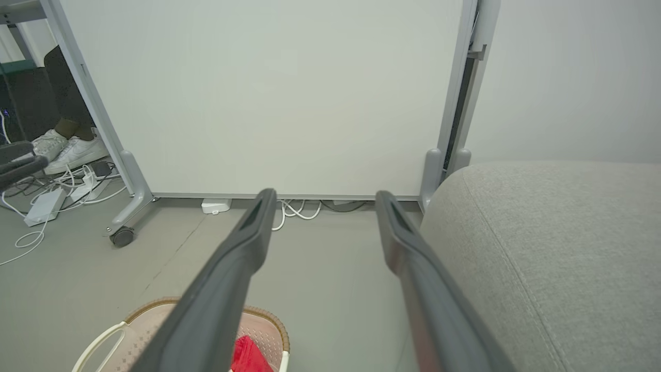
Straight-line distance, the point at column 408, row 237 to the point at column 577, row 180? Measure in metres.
0.403 metres

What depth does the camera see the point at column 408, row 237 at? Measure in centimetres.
8.0 centimetres

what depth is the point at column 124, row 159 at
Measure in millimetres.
797 millimetres

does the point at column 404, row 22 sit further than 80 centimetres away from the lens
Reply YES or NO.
NO

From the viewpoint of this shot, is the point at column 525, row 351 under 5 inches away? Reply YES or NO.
NO

